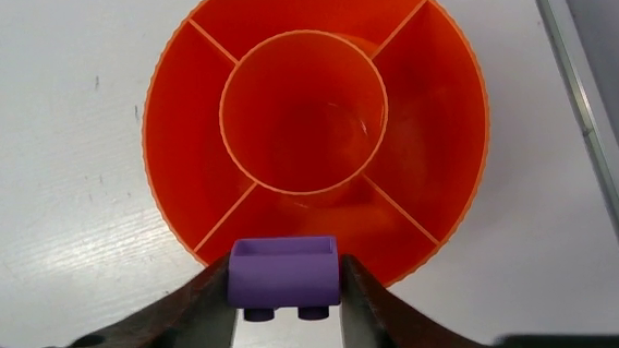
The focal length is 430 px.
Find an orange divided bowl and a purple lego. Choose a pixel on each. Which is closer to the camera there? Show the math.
Orange divided bowl: at (317, 100), depth ≈ 24.8 cm
Purple lego: at (276, 273), depth ≈ 11.8 cm
Compare the depths: 11.8 < 24.8
Answer: purple lego
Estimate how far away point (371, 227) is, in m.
0.200
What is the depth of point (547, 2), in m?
0.271
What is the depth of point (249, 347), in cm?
27.5
